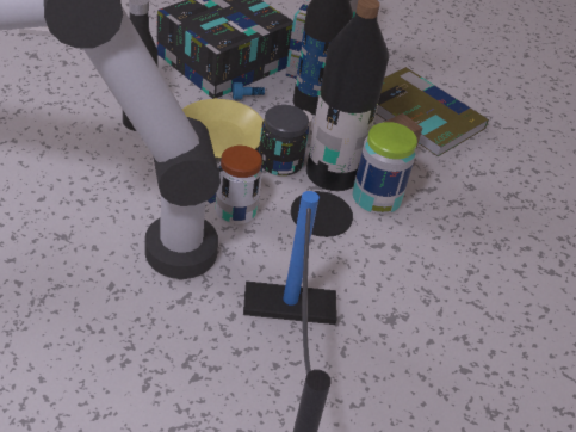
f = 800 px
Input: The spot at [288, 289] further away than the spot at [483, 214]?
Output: No.
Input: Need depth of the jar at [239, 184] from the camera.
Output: 1.14 metres.
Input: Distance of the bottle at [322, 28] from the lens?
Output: 1.30 metres.
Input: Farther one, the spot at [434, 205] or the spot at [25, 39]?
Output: The spot at [25, 39].
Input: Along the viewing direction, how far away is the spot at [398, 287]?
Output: 1.16 metres.
